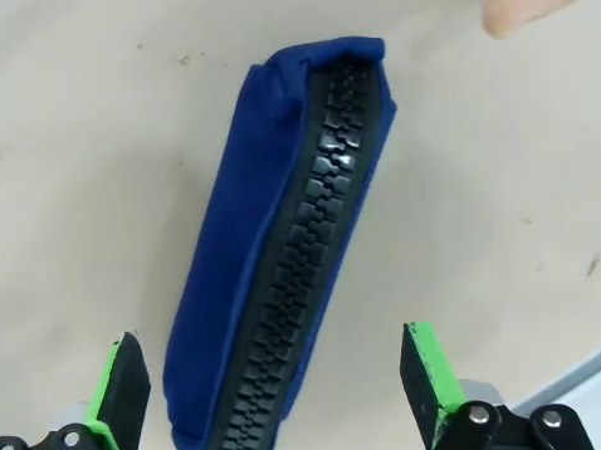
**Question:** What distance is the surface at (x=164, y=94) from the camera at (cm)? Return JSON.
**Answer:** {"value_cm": 23.5}

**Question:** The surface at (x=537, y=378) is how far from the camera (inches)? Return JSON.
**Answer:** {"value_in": 10.2}

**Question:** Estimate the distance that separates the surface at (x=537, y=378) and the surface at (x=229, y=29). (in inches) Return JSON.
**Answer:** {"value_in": 11.1}

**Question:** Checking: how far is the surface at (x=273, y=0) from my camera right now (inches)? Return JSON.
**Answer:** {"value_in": 8.7}

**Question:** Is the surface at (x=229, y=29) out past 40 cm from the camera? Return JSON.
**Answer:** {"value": false}

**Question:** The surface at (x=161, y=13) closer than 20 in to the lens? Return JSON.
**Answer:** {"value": true}

